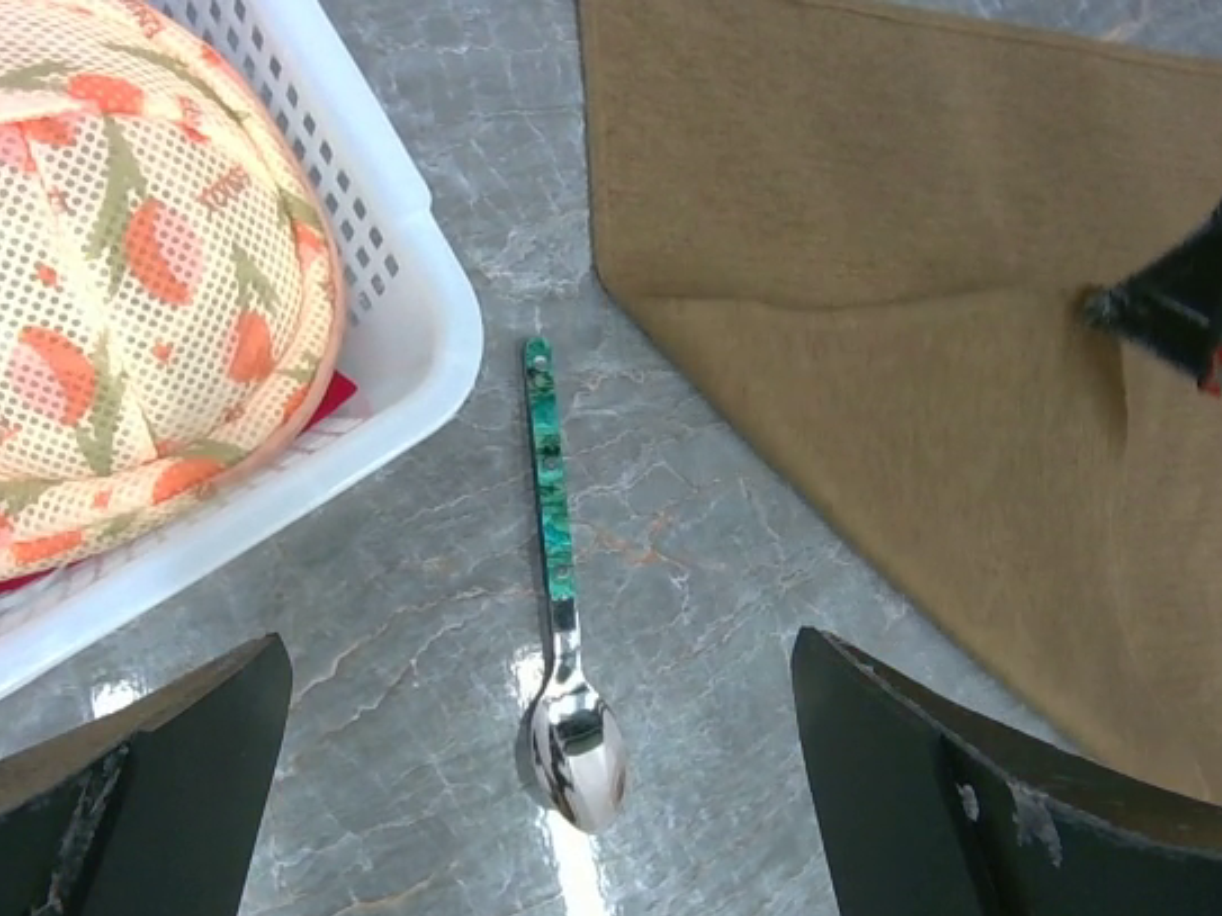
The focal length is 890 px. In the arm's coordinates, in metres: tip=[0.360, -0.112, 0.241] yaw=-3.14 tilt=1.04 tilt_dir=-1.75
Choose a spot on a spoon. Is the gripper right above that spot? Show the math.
Spoon: pixel (577, 752)
Where the gripper would land: (383, 657)
Error right in the picture ≈ 0.075 m
Error up in the picture ≈ -0.038 m
Picture right, in the arm's axes = (cos(yaw), sin(yaw)) = (cos(-3.14), sin(-3.14)) = (-1.000, -0.002)
Picture up, in the arm's axes = (-sin(yaw), cos(yaw)) = (0.002, -1.000)
Move = error right × picture right + error up × picture up = 0.075 × (-1.000, -0.002) + (-0.038) × (0.002, -1.000) = (-0.075, 0.038) m
Goal = tip + move = (0.360, -0.112) + (-0.075, 0.038) = (0.285, -0.074) m
Length of the move = √((-0.075)² + 0.038²) = 0.084 m
Lined up (within 0.02 m)? 0.084 ≥ 0.02, so no
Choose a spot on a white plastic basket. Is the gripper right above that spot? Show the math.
White plastic basket: pixel (412, 338)
Where the gripper would land: (383, 657)
Error right in the picture ≈ -0.003 m
Error up in the picture ≈ 0.104 m
Picture right, in the arm's axes = (cos(yaw), sin(yaw)) = (cos(-3.14), sin(-3.14)) = (-1.000, -0.002)
Picture up, in the arm's axes = (-sin(yaw), cos(yaw)) = (0.002, -1.000)
Move = error right × picture right + error up × picture up = -0.003 × (-1.000, -0.002) + 0.104 × (0.002, -1.000) = (0.003, -0.104) m
Goal = tip + move = (0.360, -0.112) + (0.003, -0.104) = (0.363, -0.216) m
Length of the move = √(0.003² + (-0.104)²) = 0.104 m
Lined up (within 0.02 m)? 0.104 ≥ 0.02, so no
